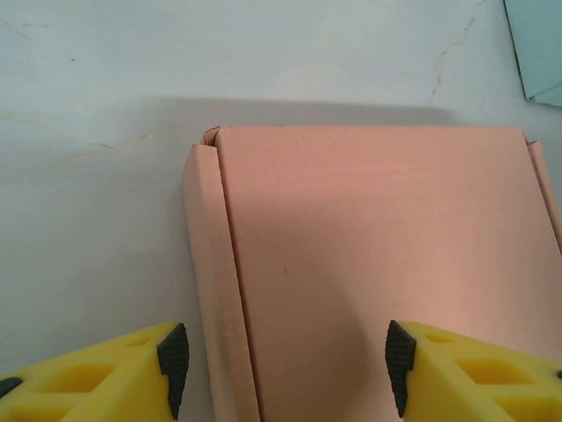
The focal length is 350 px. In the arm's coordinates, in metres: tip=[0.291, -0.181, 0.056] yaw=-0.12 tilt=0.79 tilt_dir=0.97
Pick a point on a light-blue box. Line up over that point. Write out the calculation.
Light-blue box: at (536, 19)
Where the gripper would land: (283, 338)
Error right in the image ≈ 0.188 m
Error up in the image ≈ 0.183 m
Image right, in the arm's axes = (cos(yaw), sin(yaw)) = (cos(-0.12), sin(-0.12)) = (0.993, -0.120)
Image up, in the arm's axes = (-sin(yaw), cos(yaw)) = (0.120, 0.993)
Move = error right · image right + error up · image up = 0.188 · (0.993, -0.120) + 0.183 · (0.120, 0.993) = (0.209, 0.159) m
Target = tip + move = (0.291, -0.181) + (0.209, 0.159) = (0.500, -0.022) m
Length of the move = √(0.209² + 0.159²) = 0.263 m
Lined up before the move (within 0.02 m)? 0.263 ≥ 0.02, so no
